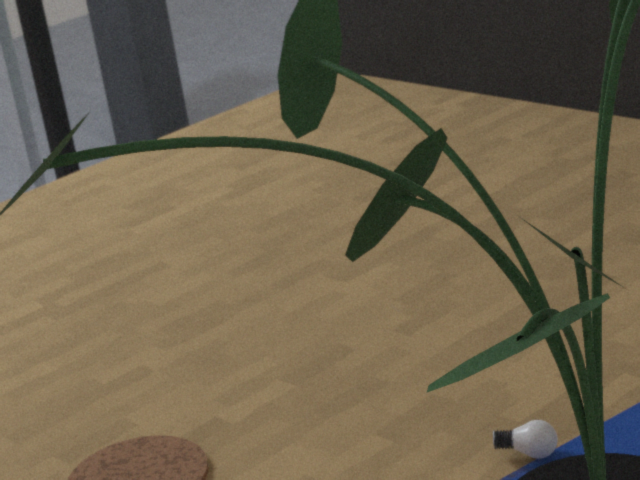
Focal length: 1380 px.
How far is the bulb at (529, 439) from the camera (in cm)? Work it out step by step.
Real size ≈ 3.7 cm
Opposite edges: (493, 439), (556, 439)
Size in pixels = 556 - 493 = 63 px
Distance = focal length * real size / size in pixels = 1380 * 3.7 / 63 = 81.0 cm
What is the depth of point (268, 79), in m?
4.439
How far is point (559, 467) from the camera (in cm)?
64.9
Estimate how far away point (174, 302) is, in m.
1.085
